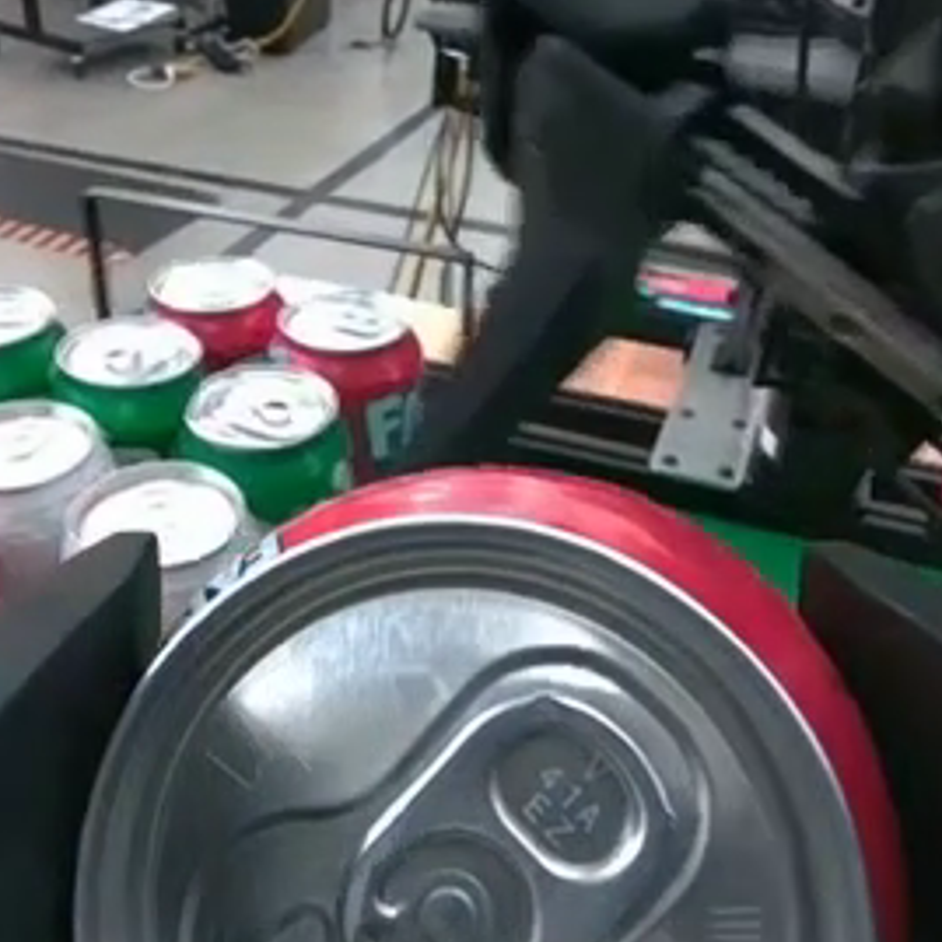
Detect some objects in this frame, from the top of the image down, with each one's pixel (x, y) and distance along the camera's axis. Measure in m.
green soda can: [134, 376]; 0.428 m
green soda can: [278, 432]; 0.397 m
silver soda can: [201, 523]; 0.355 m

